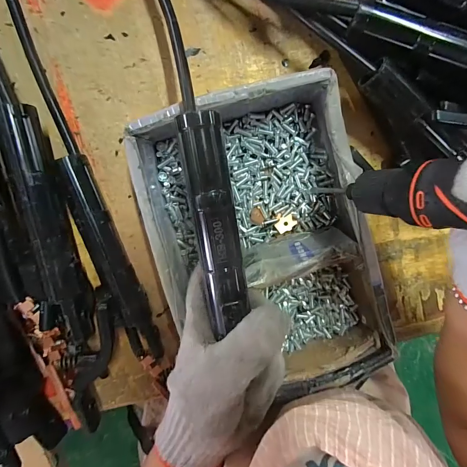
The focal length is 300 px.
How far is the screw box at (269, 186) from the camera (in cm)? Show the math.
Endpoints: (221, 90), (296, 399)
True span ≈ 28.1 cm
Apparent span = √((296 - 221)² + (399 - 90)²) = 318 px
Distance = focal length · true span / apparent span = 300 · 28.1 / 318 = 26.5 cm
